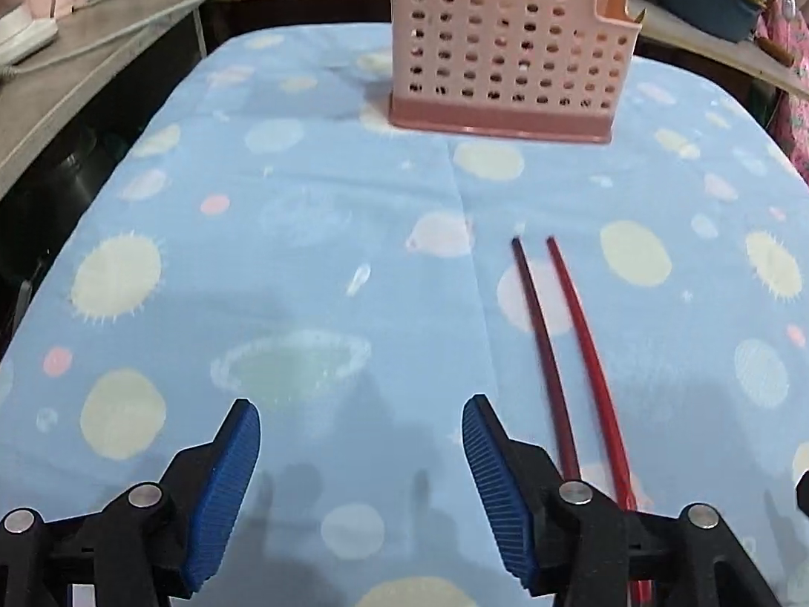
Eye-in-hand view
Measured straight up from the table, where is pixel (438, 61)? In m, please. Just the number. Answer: 0.055
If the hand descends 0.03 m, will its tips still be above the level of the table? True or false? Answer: True
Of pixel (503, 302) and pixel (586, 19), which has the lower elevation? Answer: pixel (503, 302)
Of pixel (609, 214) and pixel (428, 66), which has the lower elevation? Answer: pixel (609, 214)
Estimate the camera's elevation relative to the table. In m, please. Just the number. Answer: 0.186
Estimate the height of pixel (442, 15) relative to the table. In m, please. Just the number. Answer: 0.089
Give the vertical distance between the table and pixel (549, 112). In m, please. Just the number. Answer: 0.023
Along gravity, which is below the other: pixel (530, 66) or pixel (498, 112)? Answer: pixel (498, 112)
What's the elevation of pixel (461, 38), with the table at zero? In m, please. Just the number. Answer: 0.075
